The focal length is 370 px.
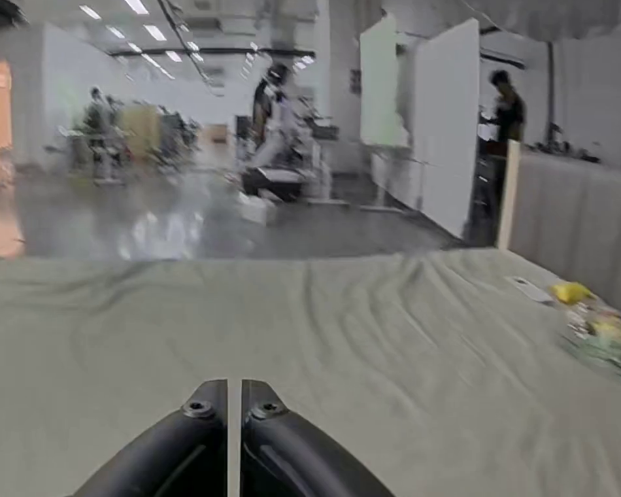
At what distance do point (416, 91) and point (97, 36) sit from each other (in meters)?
6.29

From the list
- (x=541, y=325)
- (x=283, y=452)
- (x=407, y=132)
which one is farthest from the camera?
(x=407, y=132)

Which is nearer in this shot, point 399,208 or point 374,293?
point 374,293

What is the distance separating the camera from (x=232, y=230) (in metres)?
3.14

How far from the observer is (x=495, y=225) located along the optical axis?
3958 mm

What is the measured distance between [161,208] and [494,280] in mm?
3459

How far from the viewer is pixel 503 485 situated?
377mm

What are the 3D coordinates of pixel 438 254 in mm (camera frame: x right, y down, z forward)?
(432, 23, 1222)

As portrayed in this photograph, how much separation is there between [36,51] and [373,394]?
25.264 ft

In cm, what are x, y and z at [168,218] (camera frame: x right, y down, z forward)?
(-137.8, -29.1, 343.3)

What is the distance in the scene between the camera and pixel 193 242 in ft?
9.11

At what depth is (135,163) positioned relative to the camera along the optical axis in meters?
6.01

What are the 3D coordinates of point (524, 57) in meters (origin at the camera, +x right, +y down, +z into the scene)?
(5.057, -4.076, 6.938)

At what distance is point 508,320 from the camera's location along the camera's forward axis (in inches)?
30.90

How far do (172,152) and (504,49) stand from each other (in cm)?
798.6

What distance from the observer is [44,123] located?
5337 millimetres

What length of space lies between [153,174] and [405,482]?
20.007ft

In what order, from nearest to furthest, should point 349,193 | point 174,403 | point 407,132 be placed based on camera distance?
1. point 174,403
2. point 407,132
3. point 349,193

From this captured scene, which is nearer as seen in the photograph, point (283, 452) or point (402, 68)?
point (283, 452)

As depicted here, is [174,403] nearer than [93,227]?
Yes

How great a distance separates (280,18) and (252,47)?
2.787 feet

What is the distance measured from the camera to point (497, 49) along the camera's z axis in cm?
771.8

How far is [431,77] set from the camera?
10.861 feet
